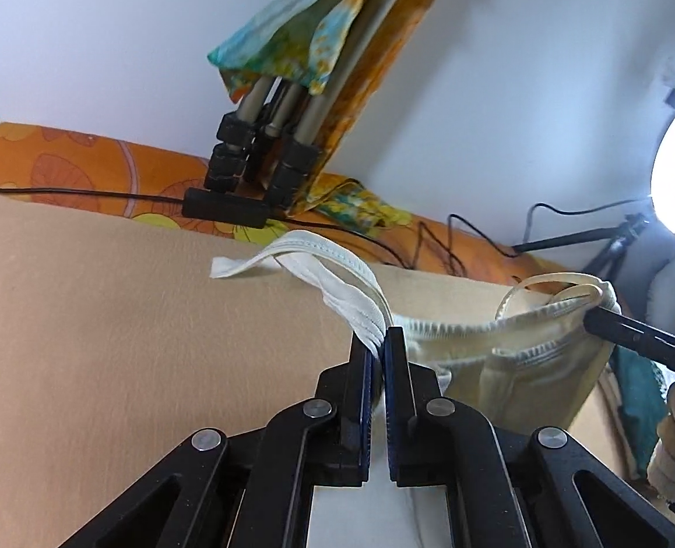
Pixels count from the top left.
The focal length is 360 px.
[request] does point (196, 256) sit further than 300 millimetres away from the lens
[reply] Nope.
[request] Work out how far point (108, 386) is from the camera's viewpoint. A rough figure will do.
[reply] Roughly 153 millimetres.
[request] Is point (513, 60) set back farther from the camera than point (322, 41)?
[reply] Yep.
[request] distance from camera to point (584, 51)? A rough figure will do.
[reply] 238 millimetres from the camera.
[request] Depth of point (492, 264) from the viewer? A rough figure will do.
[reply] The depth is 414 millimetres.
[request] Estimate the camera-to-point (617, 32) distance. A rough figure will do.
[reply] Its depth is about 215 millimetres.
